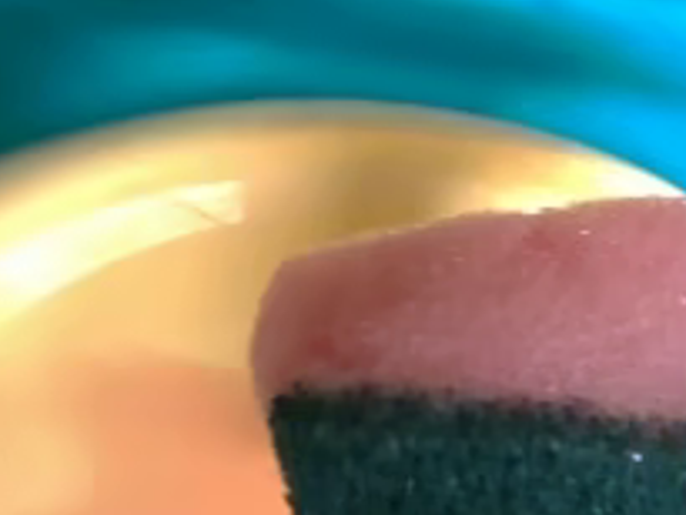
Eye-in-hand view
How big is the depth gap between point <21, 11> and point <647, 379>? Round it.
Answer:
6 centimeters
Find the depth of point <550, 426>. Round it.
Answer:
7 centimeters
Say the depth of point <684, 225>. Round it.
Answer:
8 centimeters
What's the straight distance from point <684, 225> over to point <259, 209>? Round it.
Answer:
7 centimeters
